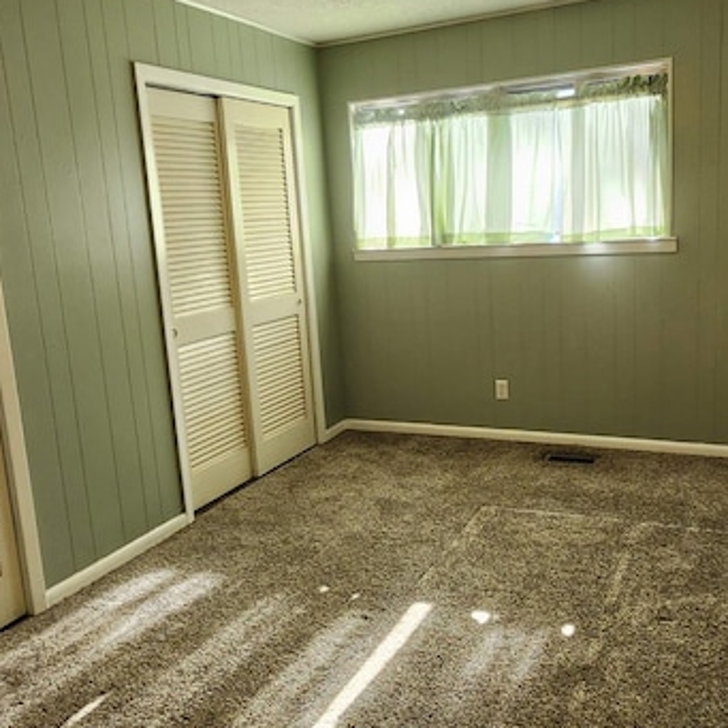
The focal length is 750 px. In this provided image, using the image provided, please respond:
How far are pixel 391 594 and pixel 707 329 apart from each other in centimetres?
232

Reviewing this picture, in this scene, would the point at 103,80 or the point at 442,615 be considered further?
the point at 103,80

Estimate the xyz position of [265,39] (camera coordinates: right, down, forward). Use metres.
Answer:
(-0.55, -1.86, 4.27)

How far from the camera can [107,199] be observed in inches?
129

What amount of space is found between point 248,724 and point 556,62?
358 centimetres

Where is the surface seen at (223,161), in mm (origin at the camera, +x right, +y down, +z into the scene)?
(-734, -1072, 3959)

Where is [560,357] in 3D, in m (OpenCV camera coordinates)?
(1.17, -0.04, 4.37)

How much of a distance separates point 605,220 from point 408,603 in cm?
243

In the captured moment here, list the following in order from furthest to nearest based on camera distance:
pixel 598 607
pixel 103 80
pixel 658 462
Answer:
1. pixel 658 462
2. pixel 103 80
3. pixel 598 607

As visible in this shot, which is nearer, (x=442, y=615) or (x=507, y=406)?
(x=442, y=615)

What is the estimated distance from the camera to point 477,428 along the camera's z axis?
473cm

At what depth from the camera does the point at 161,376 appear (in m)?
3.58

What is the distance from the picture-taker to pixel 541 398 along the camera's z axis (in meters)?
4.48

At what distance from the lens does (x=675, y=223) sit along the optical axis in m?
3.92

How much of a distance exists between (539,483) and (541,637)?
1.44 metres

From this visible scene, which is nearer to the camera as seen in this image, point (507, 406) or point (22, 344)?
point (22, 344)

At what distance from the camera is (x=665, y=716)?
2.07 meters

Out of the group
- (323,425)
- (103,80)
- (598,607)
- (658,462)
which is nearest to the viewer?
(598,607)

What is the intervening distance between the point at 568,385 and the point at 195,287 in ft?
7.21

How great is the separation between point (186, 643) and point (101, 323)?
1380 mm

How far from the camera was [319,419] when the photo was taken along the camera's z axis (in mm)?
4830

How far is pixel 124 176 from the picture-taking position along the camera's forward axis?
11.0 ft

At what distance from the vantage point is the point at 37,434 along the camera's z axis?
2961 millimetres
